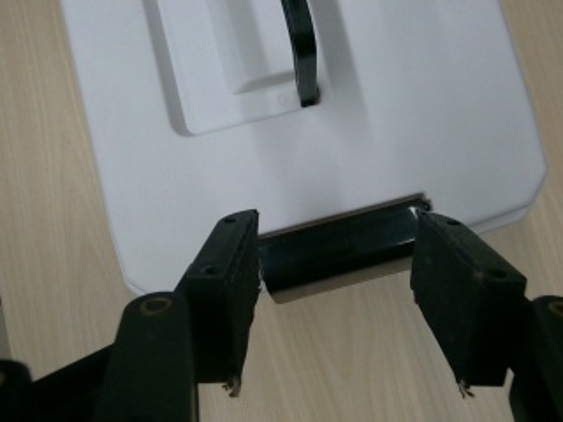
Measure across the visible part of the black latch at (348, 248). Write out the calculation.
Real size ~ 2.2 cm
Opposite edges: (340, 215), (354, 269)
Apparent size = sqrt((354 - 340)**2 + (269 - 215)**2) = 56 px
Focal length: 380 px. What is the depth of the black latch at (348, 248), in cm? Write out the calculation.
Distance from the camera = focal length * real size / apparent size = 380 * 2.2 / 56 = 14.9 cm
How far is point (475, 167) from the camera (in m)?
0.150
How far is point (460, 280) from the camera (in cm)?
7.7
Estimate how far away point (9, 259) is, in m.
0.288
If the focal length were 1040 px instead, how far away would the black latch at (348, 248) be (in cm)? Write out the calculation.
Distance from the camera = focal length * real size / apparent size = 1040 * 2.2 / 56 = 40.9 cm
